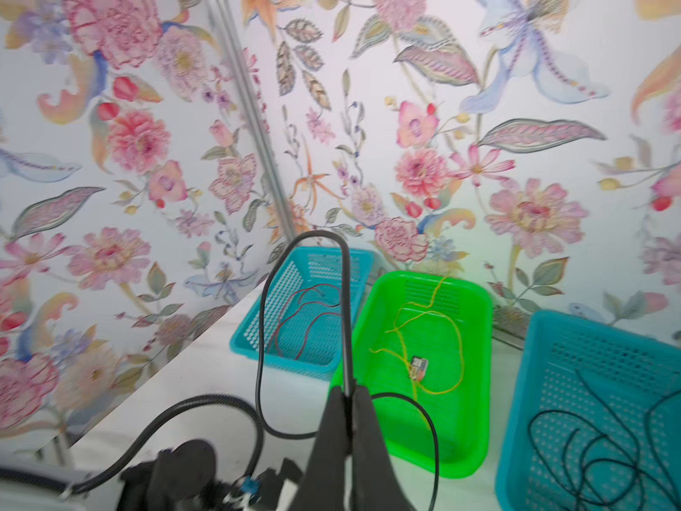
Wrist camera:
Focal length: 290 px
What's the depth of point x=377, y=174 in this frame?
26.1 in.
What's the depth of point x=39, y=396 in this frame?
25.5 in.
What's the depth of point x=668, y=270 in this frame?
16.5 in.
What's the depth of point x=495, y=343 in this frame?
25.2 in.
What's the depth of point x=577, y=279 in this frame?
19.9 in.
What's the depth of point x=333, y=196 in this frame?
31.7 in.
